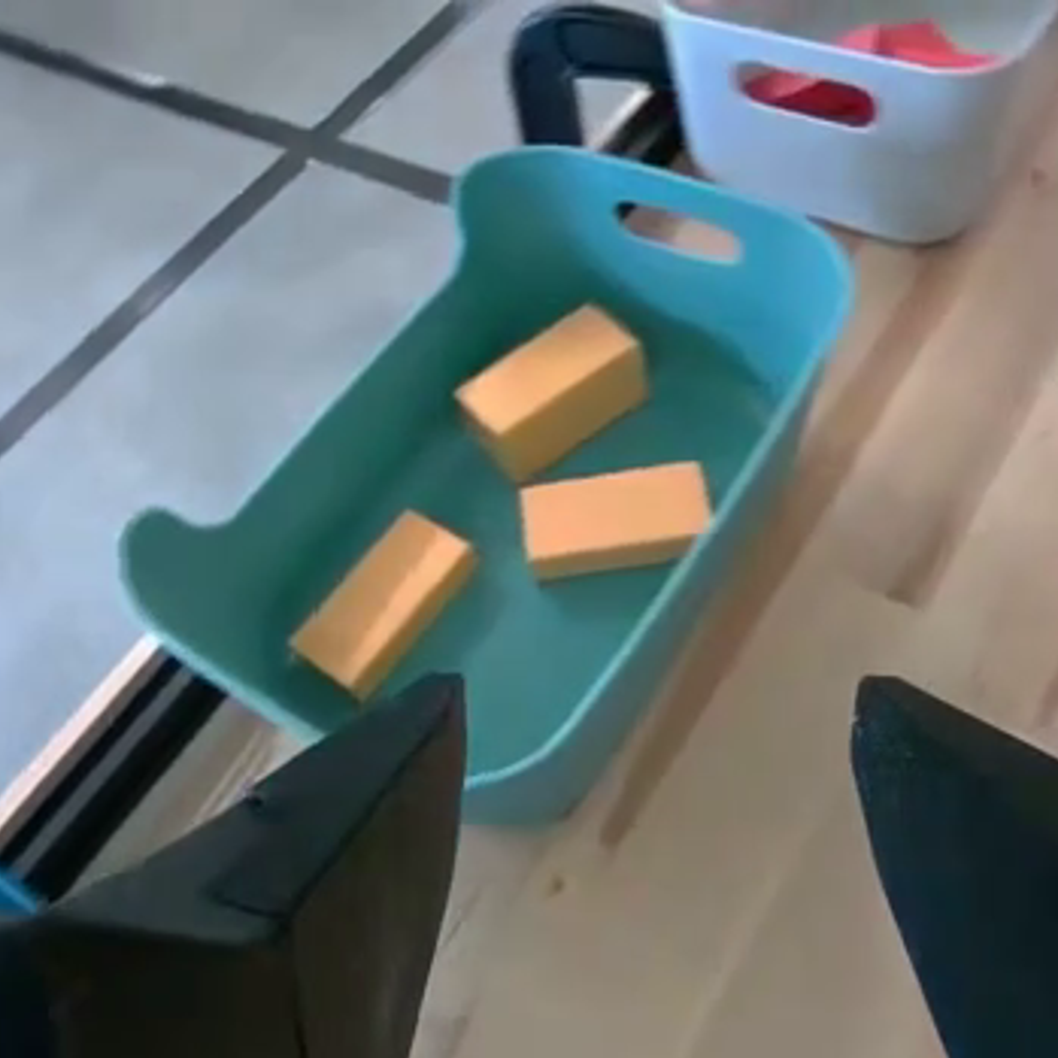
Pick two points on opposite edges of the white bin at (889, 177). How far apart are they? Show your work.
Real size ≈ 12.2 cm
Edges: (686, 121), (1007, 121)
Size in pixels = 1007 − 686 = 321 px
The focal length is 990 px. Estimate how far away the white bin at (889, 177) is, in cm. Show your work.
Distance from the camera = focal length × real size ÷ size in pixels = 990 × 12.2 ÷ 321 = 37.6 cm
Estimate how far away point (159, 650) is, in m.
0.317
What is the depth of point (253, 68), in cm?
214.7
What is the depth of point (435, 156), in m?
1.878
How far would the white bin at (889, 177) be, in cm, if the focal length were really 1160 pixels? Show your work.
Distance from the camera = focal length × real size ÷ size in pixels = 1160 × 12.2 ÷ 321 = 44.1 cm
